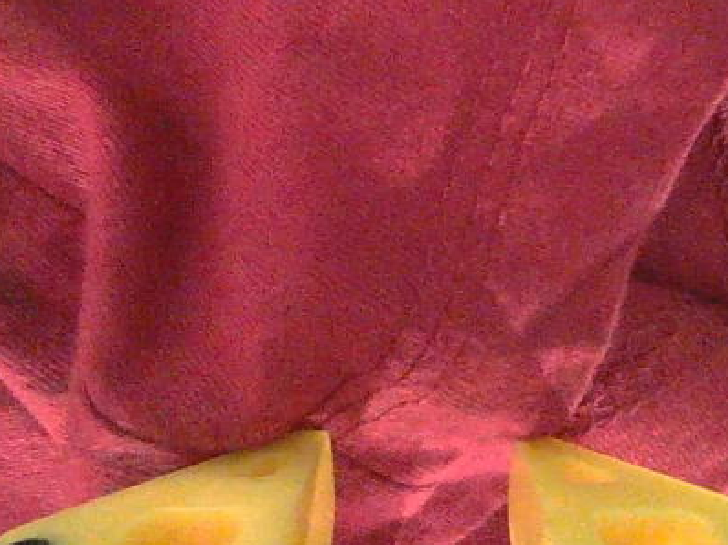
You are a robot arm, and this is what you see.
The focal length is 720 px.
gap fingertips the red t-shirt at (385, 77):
5.1 centimetres
